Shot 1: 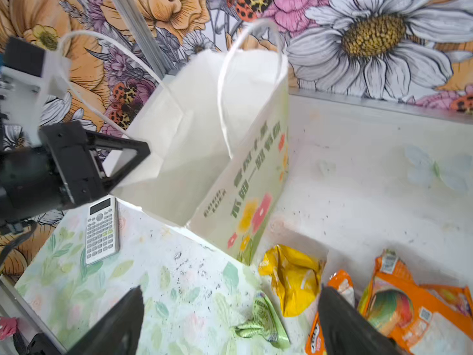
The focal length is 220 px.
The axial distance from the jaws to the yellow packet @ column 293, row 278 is 15.1 cm.
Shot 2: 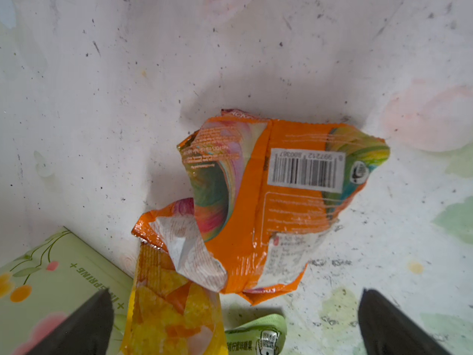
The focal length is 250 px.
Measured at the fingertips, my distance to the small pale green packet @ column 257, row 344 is 15.5 cm.
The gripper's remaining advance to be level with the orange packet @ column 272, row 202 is 4.0 cm.
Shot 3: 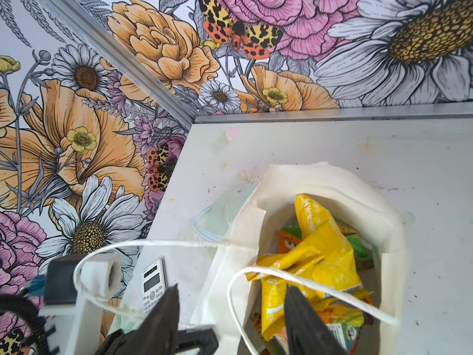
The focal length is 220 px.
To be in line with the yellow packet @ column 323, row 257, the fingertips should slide 8.8 cm right.
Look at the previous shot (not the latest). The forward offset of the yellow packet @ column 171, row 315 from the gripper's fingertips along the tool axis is 4.8 cm.
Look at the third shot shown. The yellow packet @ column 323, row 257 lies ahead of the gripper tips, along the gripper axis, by 8.6 cm.
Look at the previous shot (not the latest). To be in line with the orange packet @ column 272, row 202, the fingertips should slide 1.9 cm right.
